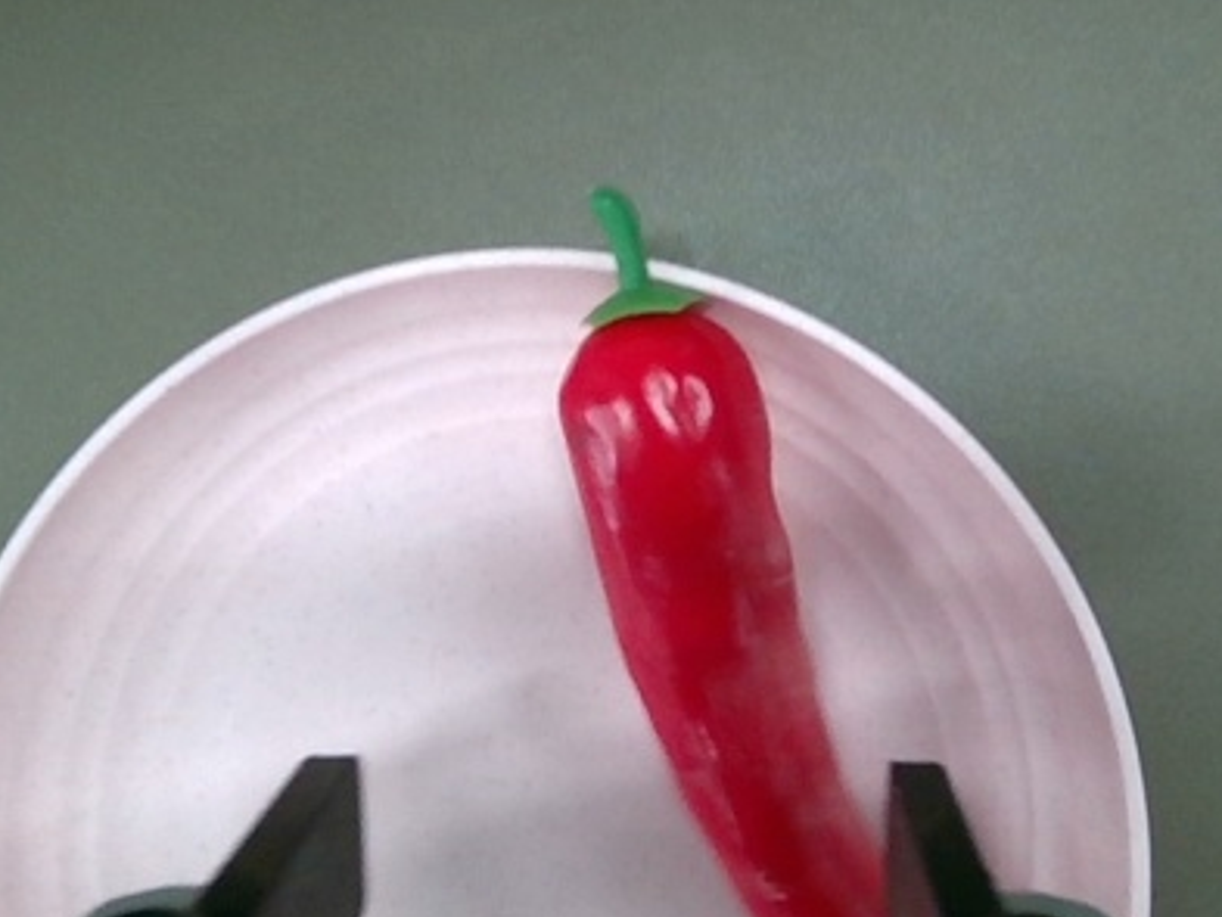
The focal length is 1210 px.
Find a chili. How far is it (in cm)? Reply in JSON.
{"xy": [707, 607], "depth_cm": 18.9}
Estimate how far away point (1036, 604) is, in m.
0.19
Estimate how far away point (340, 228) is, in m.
0.23
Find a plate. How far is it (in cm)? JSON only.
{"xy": [290, 526], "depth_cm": 21.4}
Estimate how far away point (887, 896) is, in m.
0.15
